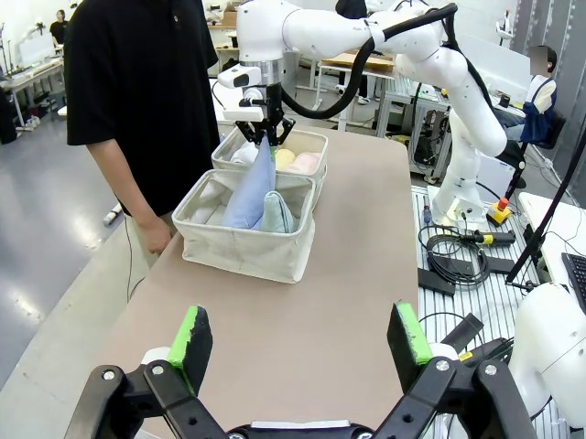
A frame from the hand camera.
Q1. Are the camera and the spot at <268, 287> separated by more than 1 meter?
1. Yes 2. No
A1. 2

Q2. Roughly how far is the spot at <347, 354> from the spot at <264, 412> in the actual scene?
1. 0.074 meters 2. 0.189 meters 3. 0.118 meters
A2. 2

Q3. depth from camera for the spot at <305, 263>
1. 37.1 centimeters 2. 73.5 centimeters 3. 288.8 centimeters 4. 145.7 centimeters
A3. 2

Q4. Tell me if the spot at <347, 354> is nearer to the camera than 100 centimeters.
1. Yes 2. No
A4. 1

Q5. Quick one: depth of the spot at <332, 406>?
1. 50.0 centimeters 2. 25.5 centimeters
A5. 1

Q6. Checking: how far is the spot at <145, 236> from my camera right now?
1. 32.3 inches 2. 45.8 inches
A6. 1

